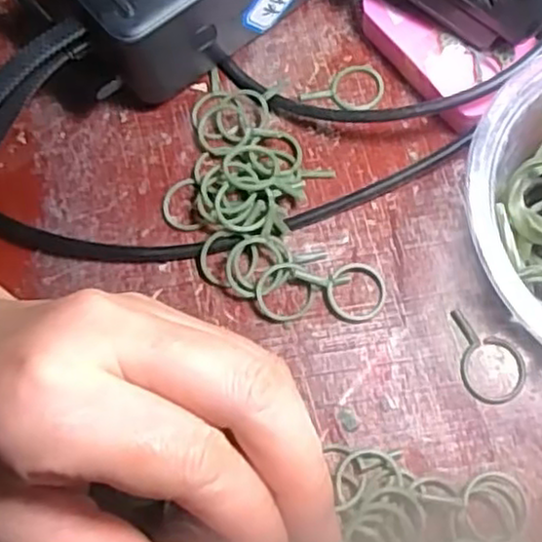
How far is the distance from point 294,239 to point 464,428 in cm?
9.2

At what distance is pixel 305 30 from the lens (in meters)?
0.30

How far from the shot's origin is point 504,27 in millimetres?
243

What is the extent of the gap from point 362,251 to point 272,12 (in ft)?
0.35

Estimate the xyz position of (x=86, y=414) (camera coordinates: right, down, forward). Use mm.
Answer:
(-42, 32, 179)

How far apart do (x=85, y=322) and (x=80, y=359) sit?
0.034ft

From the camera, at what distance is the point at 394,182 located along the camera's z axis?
0.27m

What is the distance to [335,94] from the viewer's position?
29.0cm

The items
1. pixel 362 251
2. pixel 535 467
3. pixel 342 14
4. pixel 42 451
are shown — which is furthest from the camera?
pixel 342 14

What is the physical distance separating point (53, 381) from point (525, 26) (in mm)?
189

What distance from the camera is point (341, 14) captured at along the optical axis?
0.30 m

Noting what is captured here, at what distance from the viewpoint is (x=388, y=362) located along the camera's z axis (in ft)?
0.85

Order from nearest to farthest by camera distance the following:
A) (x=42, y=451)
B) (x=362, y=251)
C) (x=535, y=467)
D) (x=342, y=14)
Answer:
(x=42, y=451)
(x=535, y=467)
(x=362, y=251)
(x=342, y=14)

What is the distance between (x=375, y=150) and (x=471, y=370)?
0.09 m

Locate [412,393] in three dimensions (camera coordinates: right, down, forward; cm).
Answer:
(5.1, 4.2, 25.7)

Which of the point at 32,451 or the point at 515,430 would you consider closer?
the point at 32,451

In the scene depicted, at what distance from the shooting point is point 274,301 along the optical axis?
272 mm

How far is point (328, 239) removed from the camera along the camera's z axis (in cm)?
27.5

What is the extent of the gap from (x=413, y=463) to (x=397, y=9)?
0.17m

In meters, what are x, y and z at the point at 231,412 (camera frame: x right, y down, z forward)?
(-0.009, 0.035, 0.189)

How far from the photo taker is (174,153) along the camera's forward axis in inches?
11.53

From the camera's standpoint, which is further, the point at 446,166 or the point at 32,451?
the point at 446,166

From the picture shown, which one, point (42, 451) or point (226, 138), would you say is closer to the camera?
point (42, 451)
